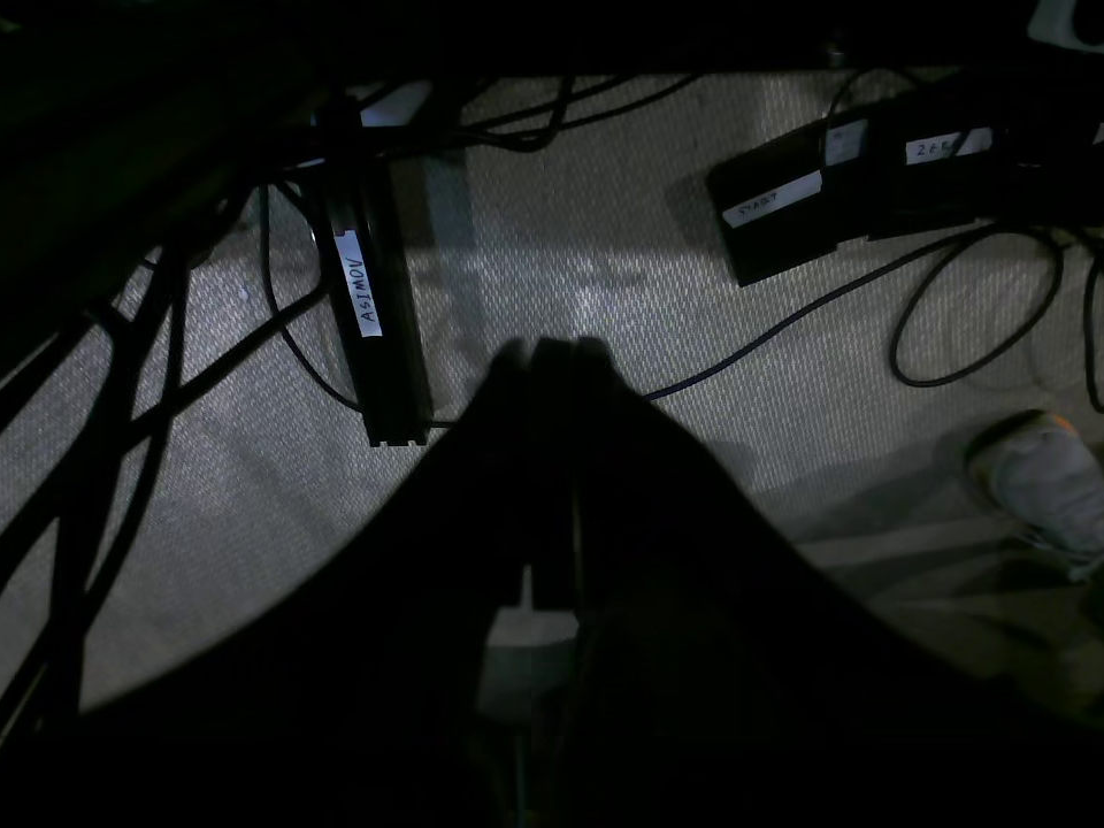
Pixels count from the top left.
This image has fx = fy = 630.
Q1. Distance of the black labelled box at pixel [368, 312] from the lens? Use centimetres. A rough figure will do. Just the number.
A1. 50

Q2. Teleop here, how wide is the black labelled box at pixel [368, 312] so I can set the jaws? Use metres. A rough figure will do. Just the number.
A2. 0.06

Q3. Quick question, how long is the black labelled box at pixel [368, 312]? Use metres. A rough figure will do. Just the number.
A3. 0.23

